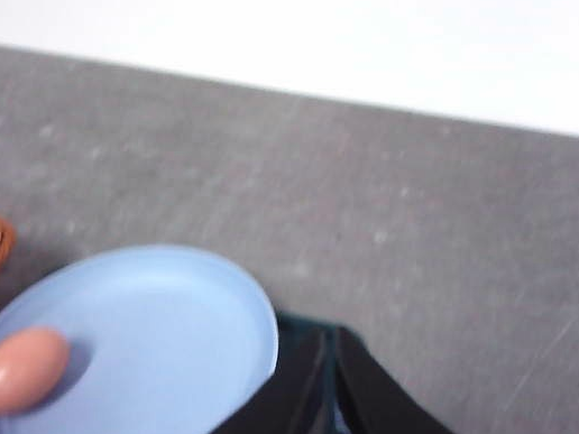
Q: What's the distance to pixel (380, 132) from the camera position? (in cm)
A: Around 65.1 centimeters.
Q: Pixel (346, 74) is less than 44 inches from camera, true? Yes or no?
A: yes
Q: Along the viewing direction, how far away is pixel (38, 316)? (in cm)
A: Somewhere near 38.3 centimeters.
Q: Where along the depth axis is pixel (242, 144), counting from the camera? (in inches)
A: The depth is 24.4 inches.
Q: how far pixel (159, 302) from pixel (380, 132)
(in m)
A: Roughly 0.375 meters in a straight line.
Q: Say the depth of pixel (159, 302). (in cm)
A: Roughly 40.2 centimeters.
